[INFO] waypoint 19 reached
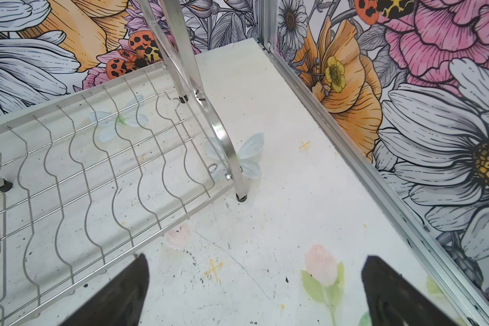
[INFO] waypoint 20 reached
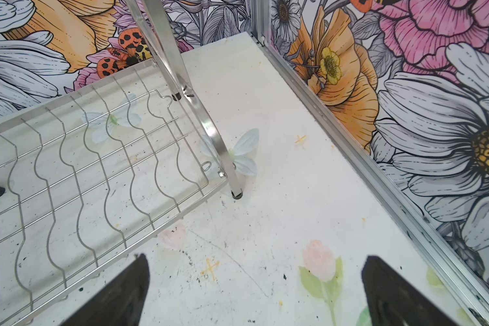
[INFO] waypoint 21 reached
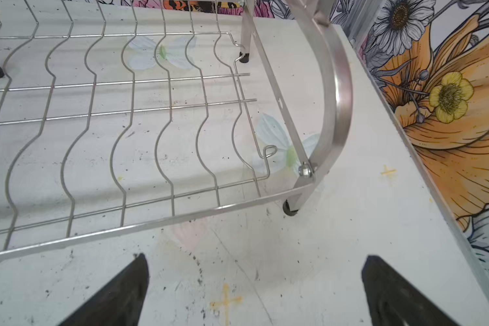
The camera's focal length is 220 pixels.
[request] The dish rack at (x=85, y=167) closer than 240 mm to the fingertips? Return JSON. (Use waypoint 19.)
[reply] {"answer": false}
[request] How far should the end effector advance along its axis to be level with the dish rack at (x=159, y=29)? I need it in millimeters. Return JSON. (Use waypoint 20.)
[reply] {"answer_mm": 131}
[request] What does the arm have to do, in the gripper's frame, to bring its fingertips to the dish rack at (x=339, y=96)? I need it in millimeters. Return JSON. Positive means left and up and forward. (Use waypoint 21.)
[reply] {"left_mm": -48, "up_mm": 55, "forward_mm": 59}
